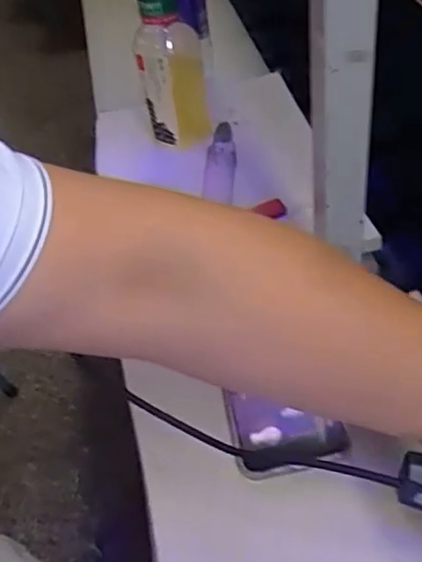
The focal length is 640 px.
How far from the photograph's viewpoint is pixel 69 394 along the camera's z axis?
1.367m

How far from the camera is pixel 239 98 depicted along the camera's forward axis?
0.766 m

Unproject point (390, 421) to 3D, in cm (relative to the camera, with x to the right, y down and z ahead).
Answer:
(10.0, 7.7, 35.9)

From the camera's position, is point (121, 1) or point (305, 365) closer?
point (305, 365)

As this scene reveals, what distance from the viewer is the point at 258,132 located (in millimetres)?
736

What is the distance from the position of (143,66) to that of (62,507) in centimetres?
88.8

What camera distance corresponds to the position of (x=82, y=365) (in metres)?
1.367

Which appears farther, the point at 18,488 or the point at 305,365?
the point at 18,488

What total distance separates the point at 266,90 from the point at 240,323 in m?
0.516

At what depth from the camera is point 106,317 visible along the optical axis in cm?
32.2

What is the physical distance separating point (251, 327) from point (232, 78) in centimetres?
56.7

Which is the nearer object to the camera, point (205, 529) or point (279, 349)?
point (279, 349)

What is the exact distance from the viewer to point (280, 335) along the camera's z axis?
331 mm

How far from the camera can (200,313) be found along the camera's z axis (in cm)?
32.6

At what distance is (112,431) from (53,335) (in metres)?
1.011

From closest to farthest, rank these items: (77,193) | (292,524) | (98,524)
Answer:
(77,193), (292,524), (98,524)

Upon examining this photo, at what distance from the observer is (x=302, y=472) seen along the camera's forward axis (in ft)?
1.469

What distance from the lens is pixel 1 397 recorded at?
1.400 metres

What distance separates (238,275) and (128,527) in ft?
3.224

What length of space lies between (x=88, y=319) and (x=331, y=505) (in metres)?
0.221

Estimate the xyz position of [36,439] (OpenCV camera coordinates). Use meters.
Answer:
(-0.350, 0.316, 1.334)

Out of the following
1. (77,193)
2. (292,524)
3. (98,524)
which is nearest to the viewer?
(77,193)

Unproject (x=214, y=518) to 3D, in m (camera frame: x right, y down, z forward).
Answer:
(0.003, 0.155, 0.434)
